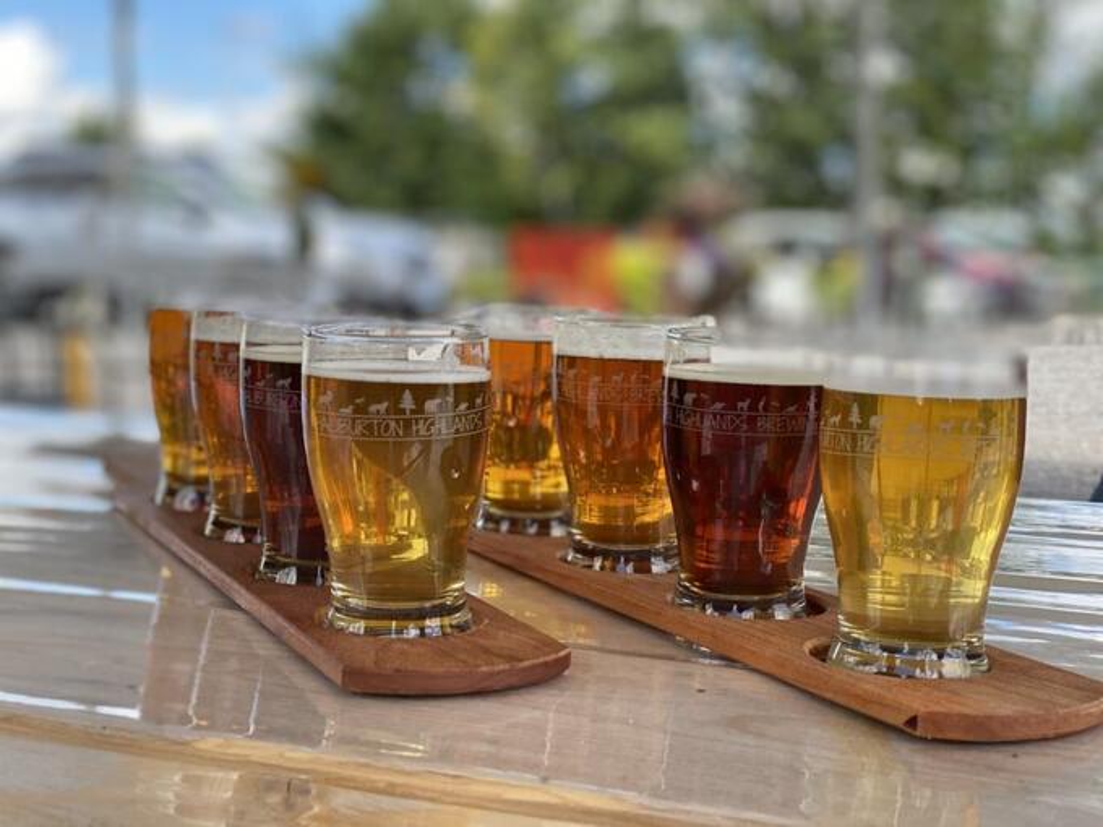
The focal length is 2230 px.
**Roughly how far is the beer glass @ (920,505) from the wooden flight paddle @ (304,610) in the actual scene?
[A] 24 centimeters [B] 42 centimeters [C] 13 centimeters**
A

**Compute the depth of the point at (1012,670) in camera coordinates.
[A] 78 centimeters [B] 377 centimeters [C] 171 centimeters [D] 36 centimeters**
A

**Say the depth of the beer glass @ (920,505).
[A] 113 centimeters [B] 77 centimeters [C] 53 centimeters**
B

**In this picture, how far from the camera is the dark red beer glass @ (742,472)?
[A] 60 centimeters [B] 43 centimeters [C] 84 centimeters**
C

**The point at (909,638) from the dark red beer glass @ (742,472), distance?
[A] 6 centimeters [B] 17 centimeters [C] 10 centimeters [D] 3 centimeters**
C

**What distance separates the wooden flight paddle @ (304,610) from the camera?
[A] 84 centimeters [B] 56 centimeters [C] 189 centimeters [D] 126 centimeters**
A

